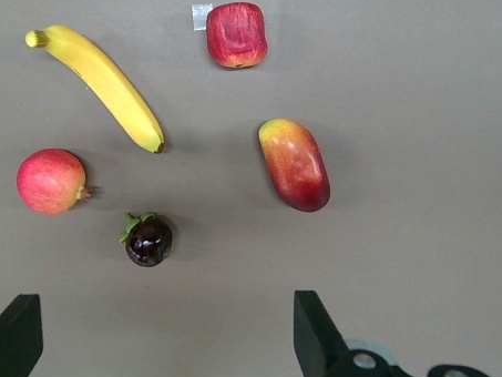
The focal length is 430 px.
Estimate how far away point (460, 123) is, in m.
0.528
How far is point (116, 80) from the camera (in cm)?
49.9
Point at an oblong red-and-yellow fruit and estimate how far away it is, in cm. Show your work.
Position in the image: (290, 151)
Opposite edges: (281, 119), (309, 211)
Apparent size = √((309 − 281)² + (211 − 119)²) = 96 px
Physical size ≈ 11.3 cm
Distance from the camera = focal length × physical size / apparent size = 430 × 11.3 / 96 = 50.6 cm
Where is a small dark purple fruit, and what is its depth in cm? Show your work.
Position in the image: (145, 237)
Opposite edges: (146, 213), (146, 266)
Apparent size = 266 − 213 = 53 px
Physical size ≈ 6.5 cm
Distance from the camera = focal length × physical size / apparent size = 430 × 6.5 / 53 = 52.7 cm
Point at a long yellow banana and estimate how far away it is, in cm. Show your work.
Position in the image: (64, 43)
Opposite edges: (44, 29), (162, 136)
Apparent size = √((162 − 44)² + (136 − 29)²) = 159 px
Physical size ≈ 17.7 cm
Distance from the camera = focal length × physical size / apparent size = 430 × 17.7 / 159 = 47.9 cm
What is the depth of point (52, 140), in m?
0.547
